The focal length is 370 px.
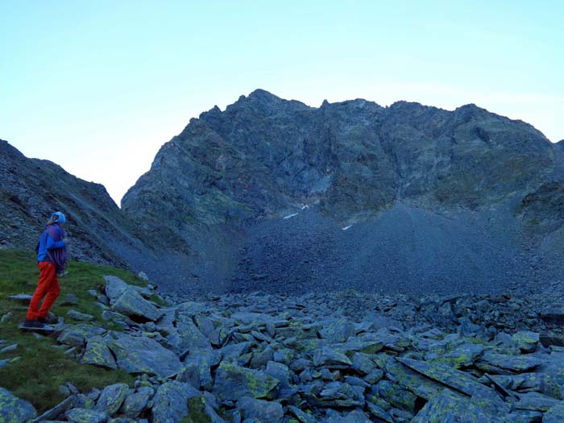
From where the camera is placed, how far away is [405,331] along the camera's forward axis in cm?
2434

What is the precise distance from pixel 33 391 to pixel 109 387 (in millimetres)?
1554

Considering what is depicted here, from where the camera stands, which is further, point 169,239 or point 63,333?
point 169,239

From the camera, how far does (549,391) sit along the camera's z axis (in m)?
12.5

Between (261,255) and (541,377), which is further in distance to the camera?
(261,255)

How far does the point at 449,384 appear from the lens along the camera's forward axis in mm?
12766

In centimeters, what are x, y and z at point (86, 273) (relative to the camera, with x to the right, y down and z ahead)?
(-1015, 322, 1903)

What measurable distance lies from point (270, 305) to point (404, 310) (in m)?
13.0

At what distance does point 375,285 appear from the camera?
55.7 m

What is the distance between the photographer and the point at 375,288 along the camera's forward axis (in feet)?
180

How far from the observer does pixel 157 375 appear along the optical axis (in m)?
10.4

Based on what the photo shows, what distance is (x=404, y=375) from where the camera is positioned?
1371 cm

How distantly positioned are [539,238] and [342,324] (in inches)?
2549

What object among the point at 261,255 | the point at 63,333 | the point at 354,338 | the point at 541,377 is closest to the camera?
the point at 63,333

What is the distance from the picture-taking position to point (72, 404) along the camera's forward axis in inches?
319

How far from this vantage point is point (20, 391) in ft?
26.0

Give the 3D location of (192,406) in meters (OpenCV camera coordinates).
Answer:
(-2.25, 4.94, 9.27)

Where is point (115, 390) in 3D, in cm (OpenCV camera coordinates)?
(-398, 427, 875)

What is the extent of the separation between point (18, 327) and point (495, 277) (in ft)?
192

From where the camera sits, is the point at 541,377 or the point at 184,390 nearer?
the point at 184,390

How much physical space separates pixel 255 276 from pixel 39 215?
36160 mm

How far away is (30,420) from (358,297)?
37654 millimetres

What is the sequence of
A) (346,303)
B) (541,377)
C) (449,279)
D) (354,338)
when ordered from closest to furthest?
(541,377) < (354,338) < (346,303) < (449,279)
